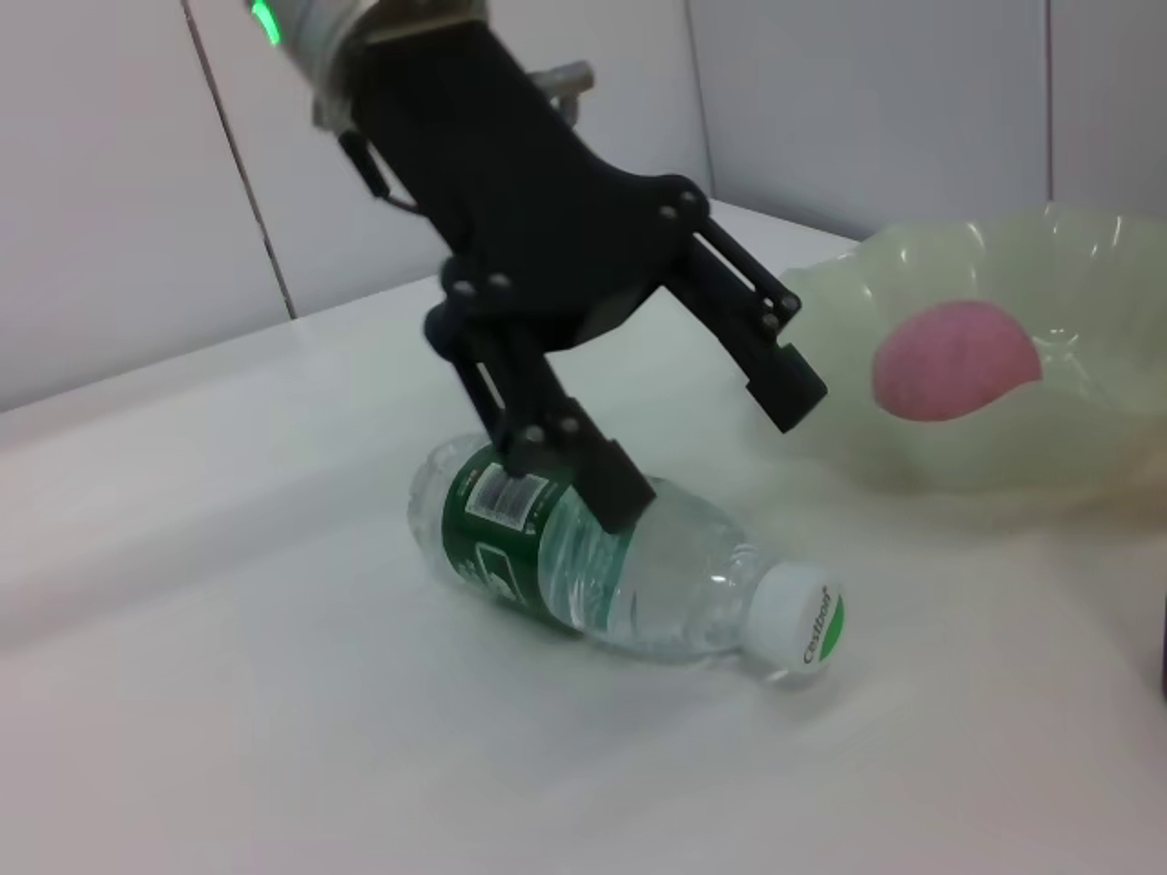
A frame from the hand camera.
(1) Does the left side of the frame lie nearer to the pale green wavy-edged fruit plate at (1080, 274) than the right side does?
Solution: No.
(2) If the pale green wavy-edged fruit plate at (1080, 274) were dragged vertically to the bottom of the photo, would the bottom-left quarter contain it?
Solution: No.
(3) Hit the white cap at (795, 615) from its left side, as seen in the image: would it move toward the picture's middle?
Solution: No.
